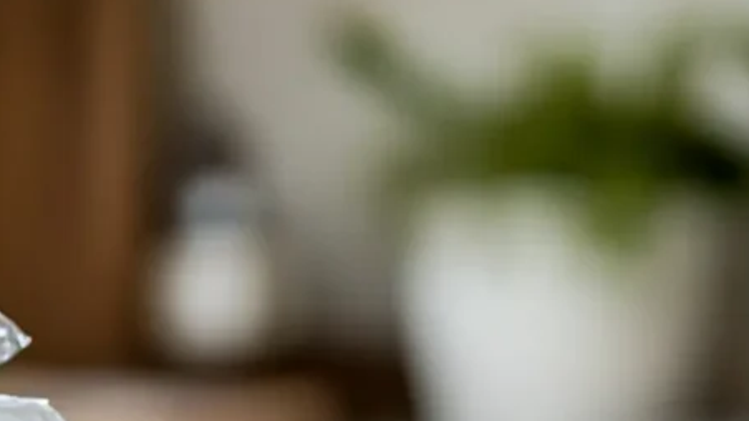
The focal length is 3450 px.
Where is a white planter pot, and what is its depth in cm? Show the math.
Location: (554, 319)
Opposite edges: (405, 332), (716, 305)
Span in the image = √((716 − 405)² + (332 − 305)²) = 312 px
Real span ≈ 14.4 cm
Depth = focal length × real span / span in the image = 3450 × 14.4 / 312 = 159.2 cm
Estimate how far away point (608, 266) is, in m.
1.563
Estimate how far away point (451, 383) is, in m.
1.620
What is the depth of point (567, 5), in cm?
172.4
